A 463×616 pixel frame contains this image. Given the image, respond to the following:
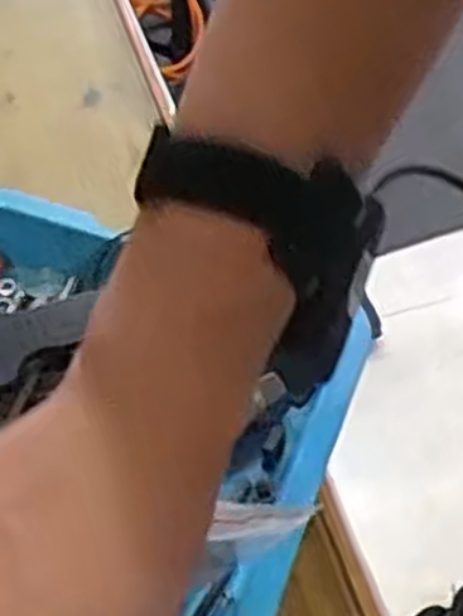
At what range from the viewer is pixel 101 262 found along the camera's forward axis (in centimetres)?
46.5

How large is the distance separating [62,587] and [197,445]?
5.7 centimetres

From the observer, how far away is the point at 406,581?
4.151 feet

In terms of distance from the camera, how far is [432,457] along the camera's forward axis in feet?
4.284

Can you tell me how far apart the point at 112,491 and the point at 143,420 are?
23 millimetres

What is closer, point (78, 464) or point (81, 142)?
point (78, 464)

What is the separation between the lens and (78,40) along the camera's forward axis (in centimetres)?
61.6

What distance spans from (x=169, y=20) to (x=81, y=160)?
1.345 metres

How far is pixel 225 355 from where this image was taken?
284mm

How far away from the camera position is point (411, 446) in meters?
1.300

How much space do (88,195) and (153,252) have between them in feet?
1.030

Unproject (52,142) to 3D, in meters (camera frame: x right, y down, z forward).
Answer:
(-0.111, -0.102, 0.581)

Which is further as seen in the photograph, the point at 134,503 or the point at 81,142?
the point at 81,142

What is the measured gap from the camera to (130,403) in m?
0.277

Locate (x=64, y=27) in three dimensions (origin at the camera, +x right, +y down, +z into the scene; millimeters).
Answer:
(-111, -188, 623)

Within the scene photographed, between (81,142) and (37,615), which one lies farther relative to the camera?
(81,142)

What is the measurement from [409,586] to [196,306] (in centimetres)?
108.1

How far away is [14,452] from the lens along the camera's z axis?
0.947ft

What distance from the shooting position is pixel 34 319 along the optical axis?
0.421 metres

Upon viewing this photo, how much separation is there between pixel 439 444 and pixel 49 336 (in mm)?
976

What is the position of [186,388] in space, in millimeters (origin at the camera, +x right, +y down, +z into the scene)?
(-14, 24, 281)
